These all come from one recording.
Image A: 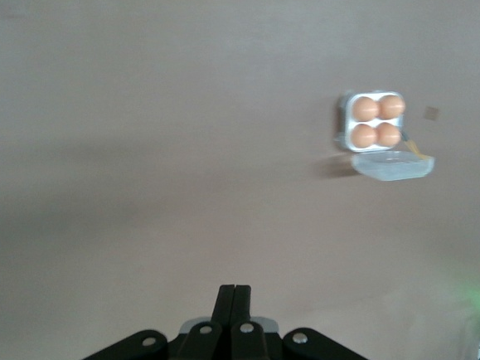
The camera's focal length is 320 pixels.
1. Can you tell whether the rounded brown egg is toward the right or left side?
right
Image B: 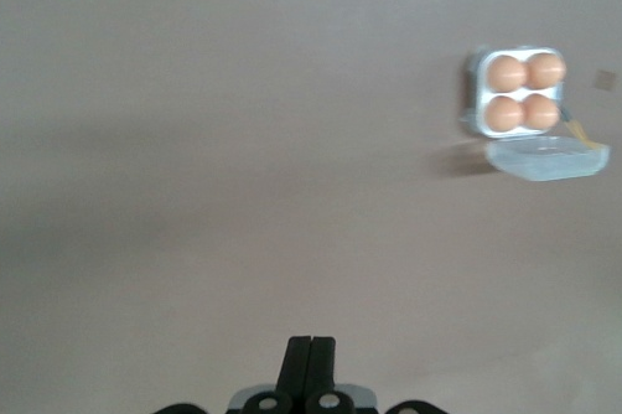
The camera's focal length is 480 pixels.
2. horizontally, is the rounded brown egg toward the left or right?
right
